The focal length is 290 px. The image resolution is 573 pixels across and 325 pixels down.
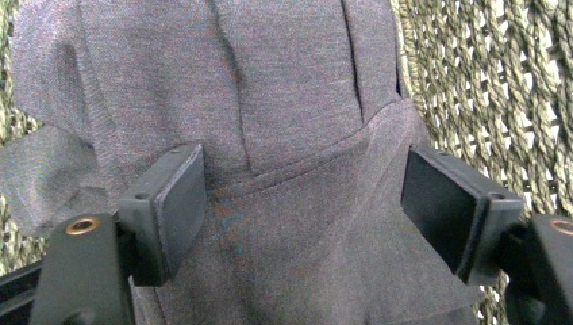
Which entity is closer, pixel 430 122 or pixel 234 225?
pixel 234 225

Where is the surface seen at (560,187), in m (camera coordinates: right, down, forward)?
(0.108, 0.010, 0.115)

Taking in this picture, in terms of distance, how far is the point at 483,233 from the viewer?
73 millimetres

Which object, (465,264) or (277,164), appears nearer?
(465,264)

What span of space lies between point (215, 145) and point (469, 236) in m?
0.087

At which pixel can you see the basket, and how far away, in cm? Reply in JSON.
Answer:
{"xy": [487, 87], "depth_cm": 14.4}

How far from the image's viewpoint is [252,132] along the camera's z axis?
4.55 inches

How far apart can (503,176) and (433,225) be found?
0.079m

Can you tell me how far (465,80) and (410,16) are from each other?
7.8cm

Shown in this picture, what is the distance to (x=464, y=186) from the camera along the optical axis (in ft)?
0.255

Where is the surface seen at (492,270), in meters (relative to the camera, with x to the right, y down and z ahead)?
(0.054, 0.028, 0.076)

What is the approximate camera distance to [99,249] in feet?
0.198

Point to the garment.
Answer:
[297, 122]

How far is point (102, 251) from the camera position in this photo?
6.0 cm

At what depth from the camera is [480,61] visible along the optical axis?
0.147 metres

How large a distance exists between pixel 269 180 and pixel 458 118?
12.0cm

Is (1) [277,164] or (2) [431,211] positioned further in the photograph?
(1) [277,164]

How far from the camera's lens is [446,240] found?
0.084 metres

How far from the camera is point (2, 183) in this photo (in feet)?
0.462
